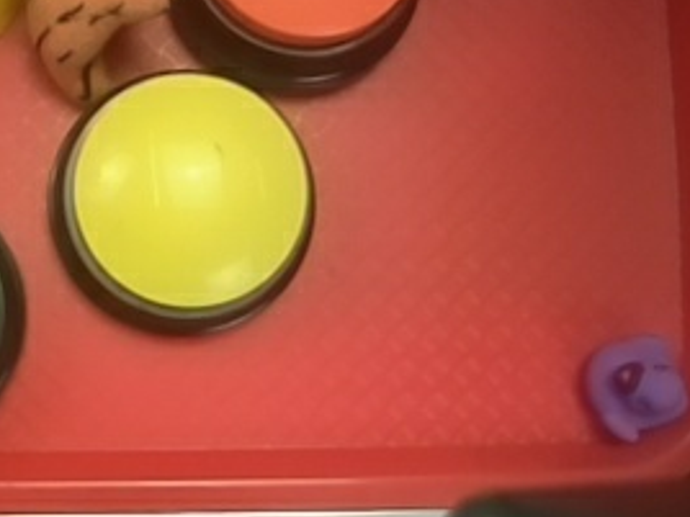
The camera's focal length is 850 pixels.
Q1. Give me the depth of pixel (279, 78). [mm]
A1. 290mm, roughly.

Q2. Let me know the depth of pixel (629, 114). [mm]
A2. 333mm.

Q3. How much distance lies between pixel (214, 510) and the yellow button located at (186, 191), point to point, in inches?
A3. Straight line: 4.1in.

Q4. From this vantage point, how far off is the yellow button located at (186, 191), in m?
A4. I'd say 0.254m.

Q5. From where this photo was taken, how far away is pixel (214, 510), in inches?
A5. Roughly 10.7in.

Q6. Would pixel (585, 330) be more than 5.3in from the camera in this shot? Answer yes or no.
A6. Yes

